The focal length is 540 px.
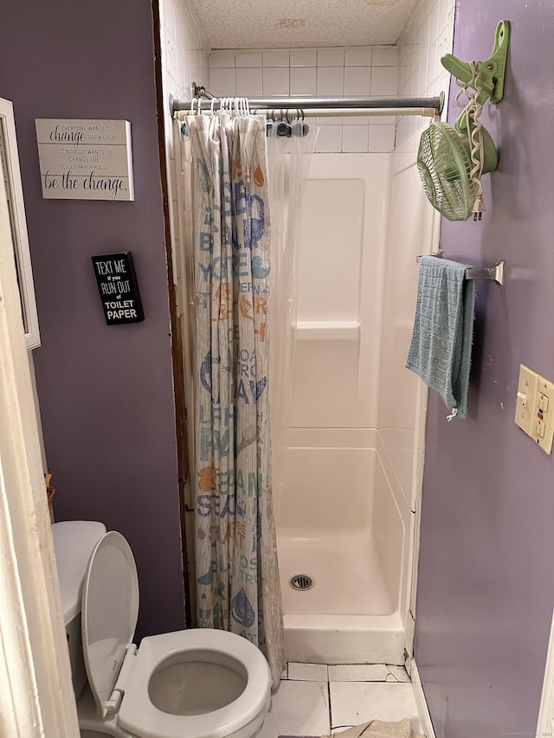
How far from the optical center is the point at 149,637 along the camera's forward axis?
1622mm

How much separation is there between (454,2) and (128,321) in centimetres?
125

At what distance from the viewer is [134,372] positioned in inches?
66.9

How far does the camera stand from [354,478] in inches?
106

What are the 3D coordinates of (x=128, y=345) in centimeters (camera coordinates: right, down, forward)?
(-46, -7, 168)

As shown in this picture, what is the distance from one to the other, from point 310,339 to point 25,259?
58.6 inches

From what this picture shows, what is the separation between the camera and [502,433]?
1104mm

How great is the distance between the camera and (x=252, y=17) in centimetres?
201

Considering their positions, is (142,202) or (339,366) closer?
(142,202)

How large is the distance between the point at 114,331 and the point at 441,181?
103 cm

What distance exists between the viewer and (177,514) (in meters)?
1.81

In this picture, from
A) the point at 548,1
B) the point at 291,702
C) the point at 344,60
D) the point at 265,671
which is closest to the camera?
the point at 548,1

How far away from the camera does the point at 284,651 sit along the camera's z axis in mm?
1963

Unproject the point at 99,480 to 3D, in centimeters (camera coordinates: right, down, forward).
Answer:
(-58, 37, 177)

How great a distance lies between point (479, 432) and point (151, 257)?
1040 millimetres

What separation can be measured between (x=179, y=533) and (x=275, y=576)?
37cm

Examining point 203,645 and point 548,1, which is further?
point 203,645

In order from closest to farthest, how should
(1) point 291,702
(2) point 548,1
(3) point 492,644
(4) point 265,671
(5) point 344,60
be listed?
(2) point 548,1 < (3) point 492,644 < (4) point 265,671 < (1) point 291,702 < (5) point 344,60

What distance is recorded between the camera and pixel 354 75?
2367 mm

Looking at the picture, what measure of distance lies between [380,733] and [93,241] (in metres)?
1.76

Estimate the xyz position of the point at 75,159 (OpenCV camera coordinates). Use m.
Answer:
(-0.57, -0.59, 1.52)

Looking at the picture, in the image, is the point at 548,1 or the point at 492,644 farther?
the point at 492,644

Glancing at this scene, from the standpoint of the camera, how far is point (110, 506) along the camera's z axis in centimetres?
179
